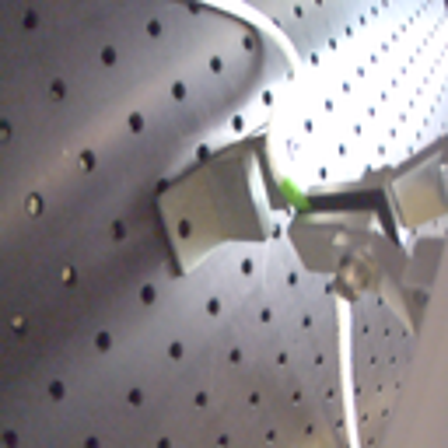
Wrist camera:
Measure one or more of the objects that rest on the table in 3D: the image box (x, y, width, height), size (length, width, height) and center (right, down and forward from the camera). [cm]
- silver metal bracket: [158, 144, 115, 129], [5.1, 2.9, 2.9], [0.1, -0.6, 15.9] cm

